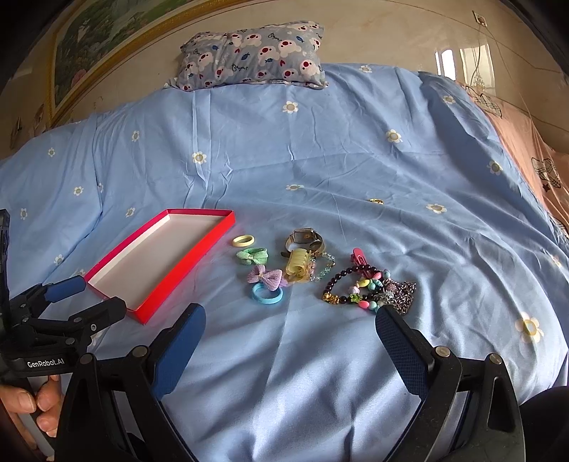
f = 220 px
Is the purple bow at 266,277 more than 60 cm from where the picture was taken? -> Nope.
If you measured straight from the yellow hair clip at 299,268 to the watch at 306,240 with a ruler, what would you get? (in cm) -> 8.8 cm.
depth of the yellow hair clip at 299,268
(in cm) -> 26.6 cm.
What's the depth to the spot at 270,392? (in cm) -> 14.2 cm.
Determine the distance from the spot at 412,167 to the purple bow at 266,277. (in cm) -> 49.7 cm.
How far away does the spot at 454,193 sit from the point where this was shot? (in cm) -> 43.3 cm.
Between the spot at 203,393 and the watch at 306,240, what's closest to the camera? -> The spot at 203,393.
